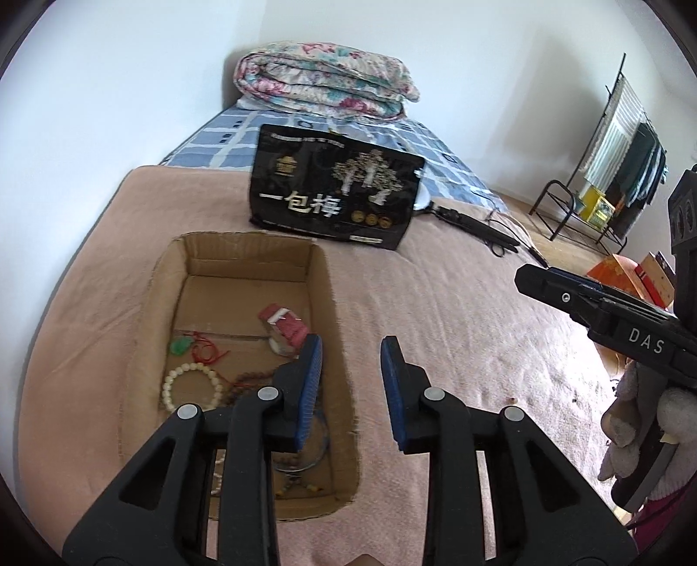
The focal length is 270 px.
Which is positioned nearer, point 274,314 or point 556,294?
point 556,294

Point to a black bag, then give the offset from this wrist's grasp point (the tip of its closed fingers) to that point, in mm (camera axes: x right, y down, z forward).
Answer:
[335,186], offset (-18, -155, 227)

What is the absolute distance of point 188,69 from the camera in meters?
0.47

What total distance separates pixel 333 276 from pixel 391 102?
94.8 centimetres

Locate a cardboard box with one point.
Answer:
[257, 304]

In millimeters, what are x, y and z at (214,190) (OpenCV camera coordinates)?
(-239, -150, 419)

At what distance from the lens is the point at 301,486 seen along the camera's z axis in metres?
0.17

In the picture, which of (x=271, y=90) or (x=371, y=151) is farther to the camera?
(x=271, y=90)

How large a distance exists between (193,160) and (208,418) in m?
0.63

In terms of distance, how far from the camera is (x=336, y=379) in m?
0.21

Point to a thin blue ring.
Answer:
[325, 440]

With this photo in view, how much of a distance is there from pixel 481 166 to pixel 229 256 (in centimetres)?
195.7

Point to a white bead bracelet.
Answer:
(185, 385)

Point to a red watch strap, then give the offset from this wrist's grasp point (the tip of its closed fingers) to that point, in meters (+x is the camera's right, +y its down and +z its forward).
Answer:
(283, 327), offset (-0.054, 0.009, 0.085)

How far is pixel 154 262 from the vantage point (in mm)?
286

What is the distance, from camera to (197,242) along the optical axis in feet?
0.86

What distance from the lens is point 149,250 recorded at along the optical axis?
29.4 centimetres

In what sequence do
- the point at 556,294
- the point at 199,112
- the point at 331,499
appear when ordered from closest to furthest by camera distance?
the point at 556,294, the point at 331,499, the point at 199,112

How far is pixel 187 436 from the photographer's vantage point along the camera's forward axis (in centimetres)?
5.5

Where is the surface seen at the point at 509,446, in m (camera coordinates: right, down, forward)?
(0.043, 0.047, 0.052)

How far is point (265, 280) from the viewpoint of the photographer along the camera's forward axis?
0.31 meters

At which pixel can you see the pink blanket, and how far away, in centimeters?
(435, 304), 35.8 centimeters

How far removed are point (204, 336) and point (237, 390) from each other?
6.8 cm
